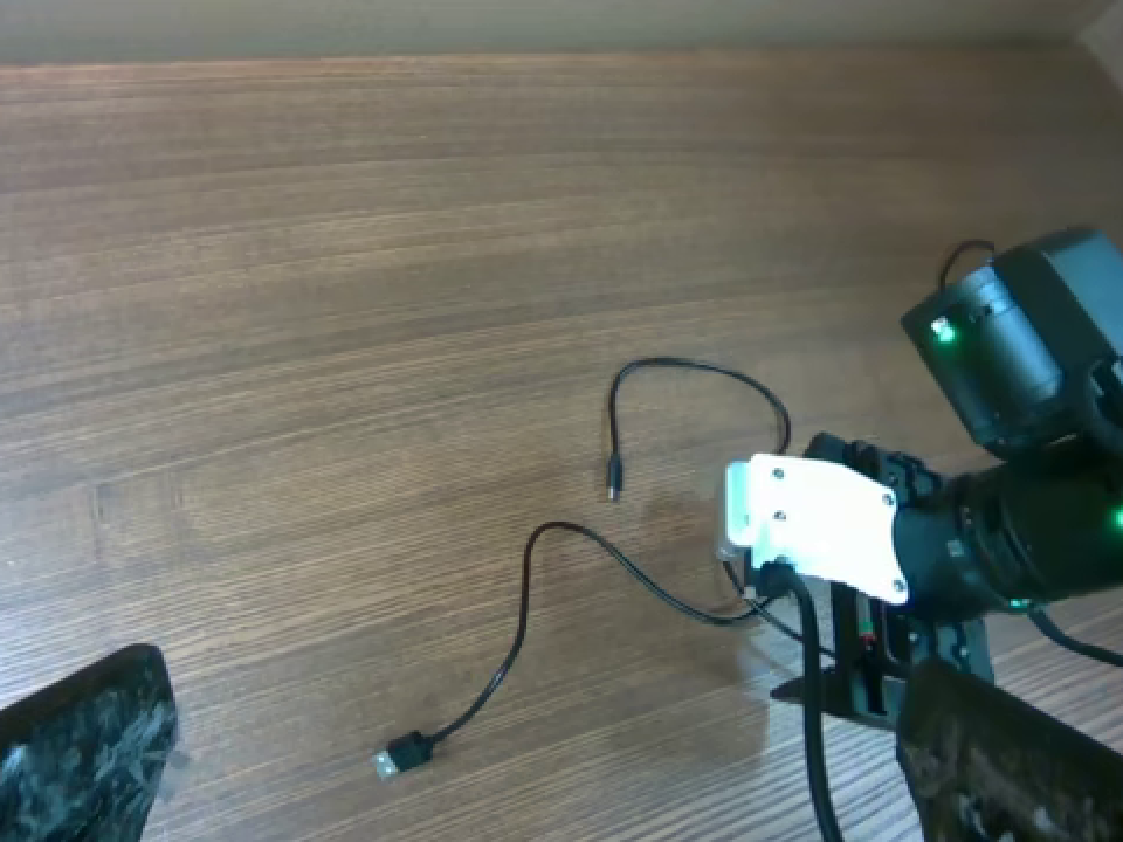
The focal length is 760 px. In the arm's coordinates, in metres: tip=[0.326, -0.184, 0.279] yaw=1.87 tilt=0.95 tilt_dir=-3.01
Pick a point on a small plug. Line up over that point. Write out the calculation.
Small plug: pixel (408, 751)
Spot straight below the gripper: (396, 773)
Offset right in the image ≈ 0.004 m
Offset up in the image ≈ 0.009 m
Image right, in the arm's axes = (cos(yaw), sin(yaw)) = (cos(1.87), sin(1.87)) = (-0.295, 0.956)
Image up, in the arm's axes = (-sin(yaw), cos(yaw)) = (-0.956, -0.295)
Move = offset right × image right + offset up × image up = 0.004 × (-0.295, 0.956) + 0.009 × (-0.956, -0.295) = (-0.010, 0.001) m
Target = tip + move = (0.326, -0.184) + (-0.010, 0.001) = (0.316, -0.183) m
Distance to move = √((-0.010)² + 0.001²) = 0.010 m
Lined up to begin with (within 0.02 m)? 0.010 < 0.02, so yes
